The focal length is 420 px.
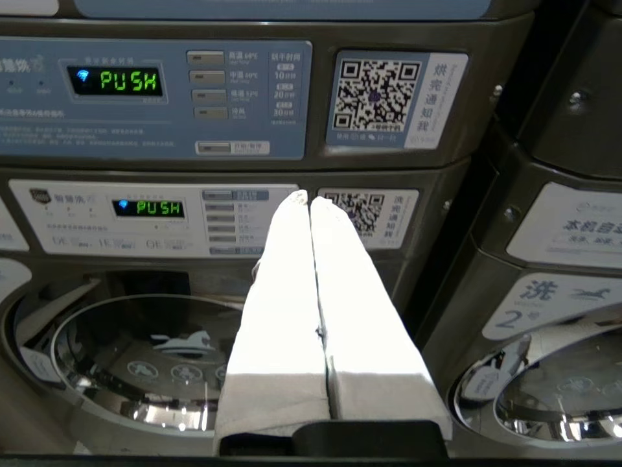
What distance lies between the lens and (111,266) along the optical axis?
46.8 cm

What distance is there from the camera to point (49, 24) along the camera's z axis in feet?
0.914

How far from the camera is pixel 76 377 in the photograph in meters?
0.690

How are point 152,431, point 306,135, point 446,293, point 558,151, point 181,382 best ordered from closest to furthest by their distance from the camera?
point 306,135, point 558,151, point 446,293, point 181,382, point 152,431

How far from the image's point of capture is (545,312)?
0.572 meters

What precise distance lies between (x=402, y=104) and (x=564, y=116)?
15.2 centimetres

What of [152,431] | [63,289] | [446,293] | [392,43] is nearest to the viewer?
[392,43]

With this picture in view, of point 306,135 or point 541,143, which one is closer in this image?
point 306,135

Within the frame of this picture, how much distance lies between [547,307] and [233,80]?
1.562ft

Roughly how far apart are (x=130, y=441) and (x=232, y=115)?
0.886 m

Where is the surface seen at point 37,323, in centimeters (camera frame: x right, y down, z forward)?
(-39.4, 12.9, 57.7)

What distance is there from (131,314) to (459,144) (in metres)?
0.470

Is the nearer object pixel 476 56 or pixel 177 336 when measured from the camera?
pixel 476 56

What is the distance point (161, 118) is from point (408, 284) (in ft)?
1.198

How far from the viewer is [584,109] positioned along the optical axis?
383mm

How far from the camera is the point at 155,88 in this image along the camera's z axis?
31.7 centimetres

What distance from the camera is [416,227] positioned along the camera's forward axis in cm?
46.7

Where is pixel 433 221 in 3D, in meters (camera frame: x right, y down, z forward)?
(0.131, -0.013, 0.479)

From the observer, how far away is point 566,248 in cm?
48.5

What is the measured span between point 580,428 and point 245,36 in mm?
929

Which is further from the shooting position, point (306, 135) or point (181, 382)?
point (181, 382)

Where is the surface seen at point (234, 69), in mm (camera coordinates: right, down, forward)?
(-57, -120, 311)

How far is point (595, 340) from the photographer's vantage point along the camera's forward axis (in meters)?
0.649
